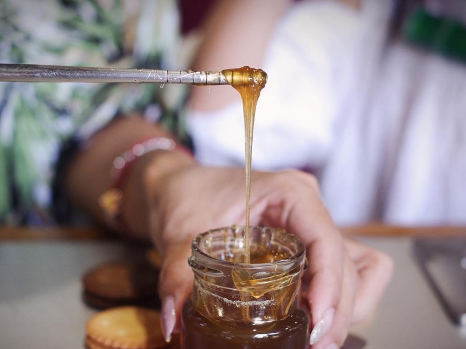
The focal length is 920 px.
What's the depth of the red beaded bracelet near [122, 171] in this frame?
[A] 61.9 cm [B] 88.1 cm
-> A
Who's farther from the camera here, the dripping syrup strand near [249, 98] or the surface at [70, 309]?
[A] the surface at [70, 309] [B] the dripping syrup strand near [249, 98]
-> A
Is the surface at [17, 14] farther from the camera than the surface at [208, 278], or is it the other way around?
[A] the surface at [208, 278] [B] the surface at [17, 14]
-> B
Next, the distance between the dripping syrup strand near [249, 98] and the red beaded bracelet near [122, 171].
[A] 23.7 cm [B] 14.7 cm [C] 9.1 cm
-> A
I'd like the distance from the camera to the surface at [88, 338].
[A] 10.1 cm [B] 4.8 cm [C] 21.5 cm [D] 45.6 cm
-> D
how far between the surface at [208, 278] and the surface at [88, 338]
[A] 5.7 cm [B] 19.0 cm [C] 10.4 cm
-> C
